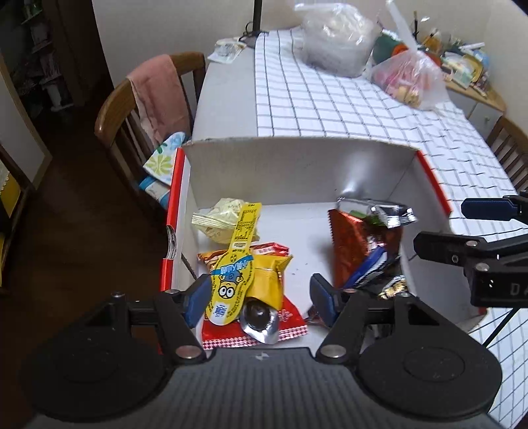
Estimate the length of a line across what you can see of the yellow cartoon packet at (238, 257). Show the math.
True span ≈ 12.3 cm
Edges: (212, 322), (261, 204)
Span in the image = √((261 - 212)² + (322 - 204)²) = 128 px
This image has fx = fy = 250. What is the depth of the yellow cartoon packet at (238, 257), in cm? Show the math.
Depth = focal length × true span / span in the image = 250 × 12.3 / 128 = 24.0 cm
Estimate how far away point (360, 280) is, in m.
0.22
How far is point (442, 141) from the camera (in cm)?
44.4
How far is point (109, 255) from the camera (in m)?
1.02
